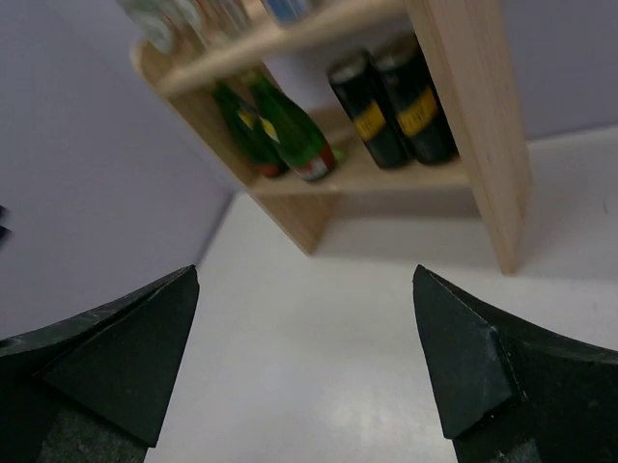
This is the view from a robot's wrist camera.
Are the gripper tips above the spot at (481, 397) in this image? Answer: Yes.
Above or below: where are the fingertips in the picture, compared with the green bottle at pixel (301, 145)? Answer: Below.
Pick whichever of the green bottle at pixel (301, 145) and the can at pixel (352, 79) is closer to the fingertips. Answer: The can.
